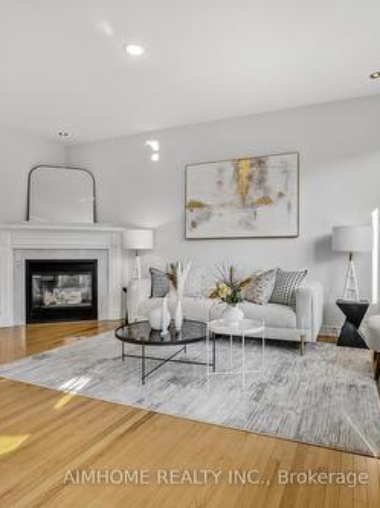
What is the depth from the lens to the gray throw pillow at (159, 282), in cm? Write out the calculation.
Edge pixels: (158, 268), (159, 297)
True size across the line of sight ≈ 36.7 cm
Apparent size = √((159 - 158)² + (297 - 268)²) = 29 px
Focal length ≈ 340 px
Depth = focal length · true size / apparent size = 340 · 36.7 / 29 = 430.3 cm
